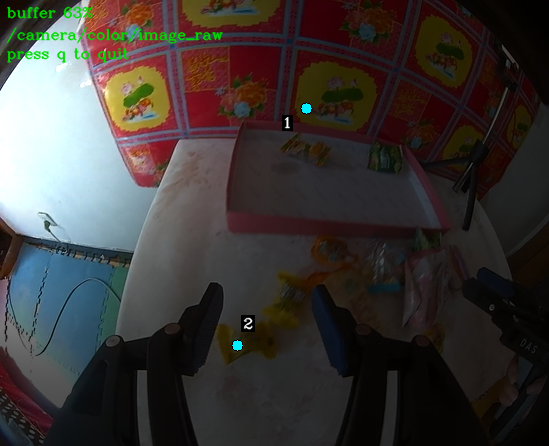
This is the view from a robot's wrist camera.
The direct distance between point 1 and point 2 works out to 29.3 cm.
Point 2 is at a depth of 13.5 cm.
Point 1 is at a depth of 25.3 cm.
